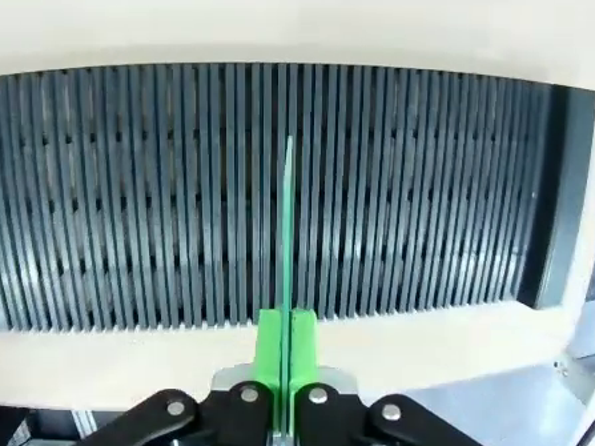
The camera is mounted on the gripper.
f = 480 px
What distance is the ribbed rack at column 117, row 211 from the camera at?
about 281 mm

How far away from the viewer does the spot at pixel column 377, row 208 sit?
about 320 mm

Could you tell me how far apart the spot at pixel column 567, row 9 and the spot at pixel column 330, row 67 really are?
about 222 mm

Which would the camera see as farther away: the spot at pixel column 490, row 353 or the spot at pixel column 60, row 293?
the spot at pixel column 490, row 353

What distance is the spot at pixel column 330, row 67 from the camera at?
about 281 mm

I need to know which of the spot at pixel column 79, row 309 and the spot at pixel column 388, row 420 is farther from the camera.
the spot at pixel column 79, row 309

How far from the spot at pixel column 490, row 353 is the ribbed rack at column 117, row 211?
about 349 mm

